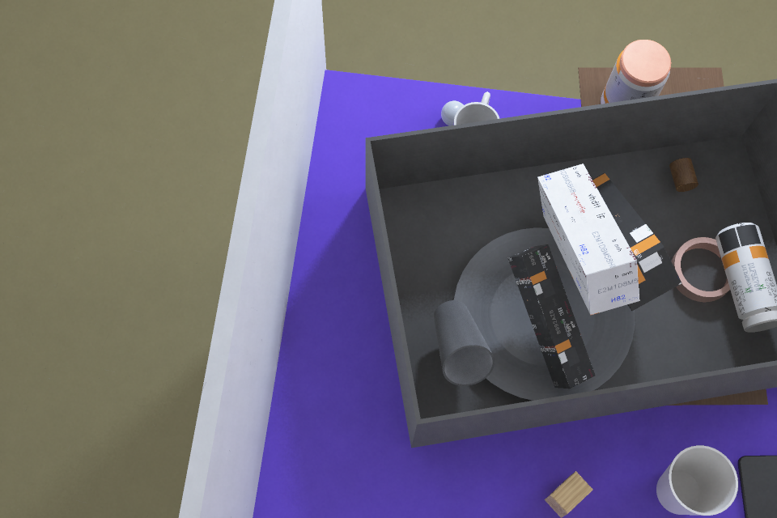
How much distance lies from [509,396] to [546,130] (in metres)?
0.382

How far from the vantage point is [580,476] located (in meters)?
1.390

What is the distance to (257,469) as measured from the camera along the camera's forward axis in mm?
1405

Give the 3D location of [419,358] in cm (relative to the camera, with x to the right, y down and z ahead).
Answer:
(4.5, 14.3, 149.0)

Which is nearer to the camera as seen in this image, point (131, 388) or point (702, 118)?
point (702, 118)

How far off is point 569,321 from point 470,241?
8.25 inches

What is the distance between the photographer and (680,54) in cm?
263.1

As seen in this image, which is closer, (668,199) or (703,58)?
(668,199)

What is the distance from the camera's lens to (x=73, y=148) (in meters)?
2.508

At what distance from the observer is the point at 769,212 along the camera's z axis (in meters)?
1.568

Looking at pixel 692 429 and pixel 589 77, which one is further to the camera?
pixel 589 77

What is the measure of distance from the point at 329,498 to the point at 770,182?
79.7 cm

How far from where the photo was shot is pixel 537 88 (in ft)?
8.497

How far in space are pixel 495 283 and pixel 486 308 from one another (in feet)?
0.135

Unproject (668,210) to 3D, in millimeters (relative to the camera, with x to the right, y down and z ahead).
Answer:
(424, -73, 1576)

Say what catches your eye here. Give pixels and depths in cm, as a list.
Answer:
- box (551, 316): 141.7 cm
- jar (749, 275): 145.5 cm

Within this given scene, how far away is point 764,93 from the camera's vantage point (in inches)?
58.71

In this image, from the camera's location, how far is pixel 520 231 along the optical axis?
154.1 cm
